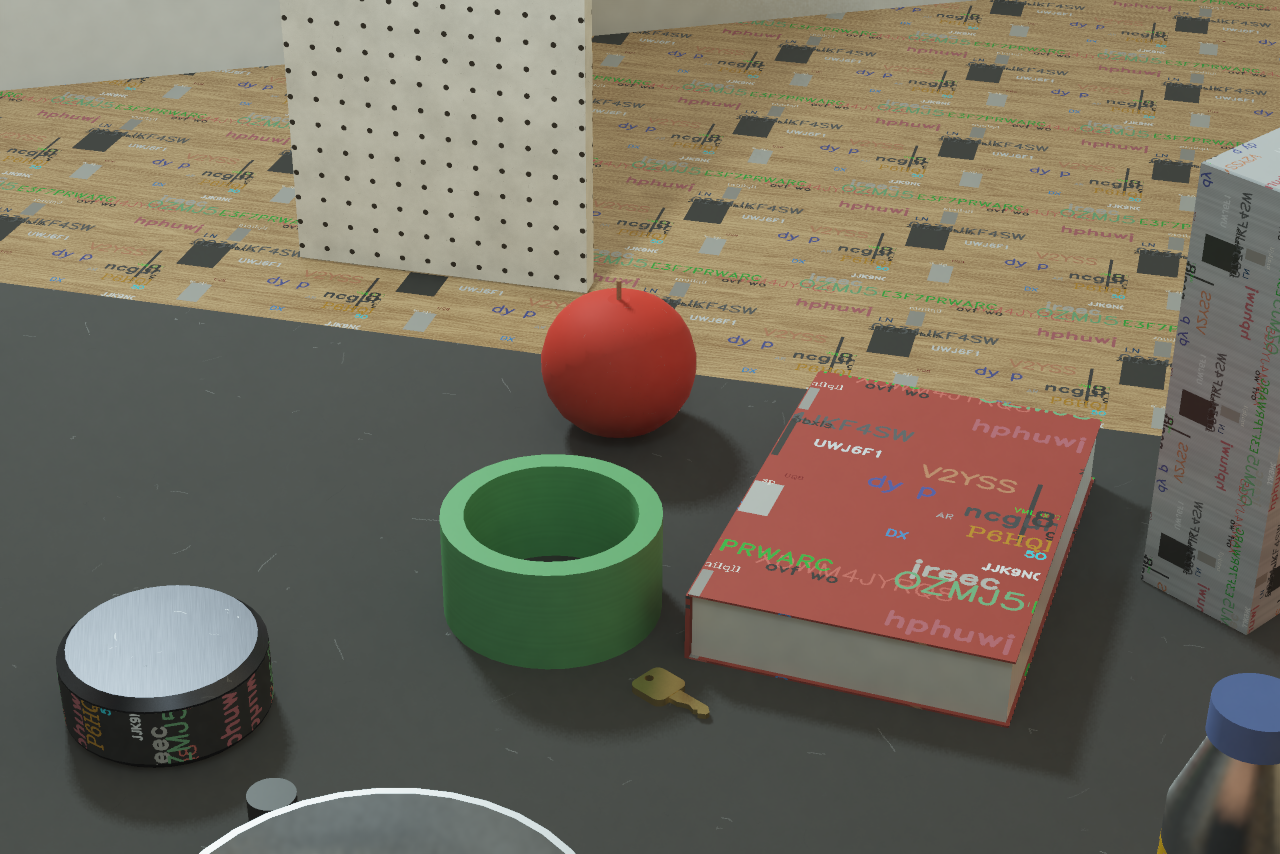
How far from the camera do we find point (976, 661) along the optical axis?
908mm

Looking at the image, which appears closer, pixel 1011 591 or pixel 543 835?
pixel 543 835

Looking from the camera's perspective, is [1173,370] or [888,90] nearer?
[1173,370]

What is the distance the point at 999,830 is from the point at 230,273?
99.76 inches

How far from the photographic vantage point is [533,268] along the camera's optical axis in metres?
3.204

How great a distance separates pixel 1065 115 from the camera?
378.2 cm

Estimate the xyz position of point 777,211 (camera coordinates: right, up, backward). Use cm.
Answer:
(21.2, 33.2, -344.9)

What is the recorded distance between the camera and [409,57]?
10.129 ft

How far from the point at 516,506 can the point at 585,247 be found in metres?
2.180

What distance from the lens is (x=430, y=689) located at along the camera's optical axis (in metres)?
0.937

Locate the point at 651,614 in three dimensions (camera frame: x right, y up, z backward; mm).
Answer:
(5, -81, -969)

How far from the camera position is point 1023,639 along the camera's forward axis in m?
0.913

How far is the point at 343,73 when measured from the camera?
10.256 ft

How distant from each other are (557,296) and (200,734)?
7.667ft

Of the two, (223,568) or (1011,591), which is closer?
(1011,591)

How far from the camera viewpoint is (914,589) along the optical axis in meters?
0.943

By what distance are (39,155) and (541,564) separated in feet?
9.461
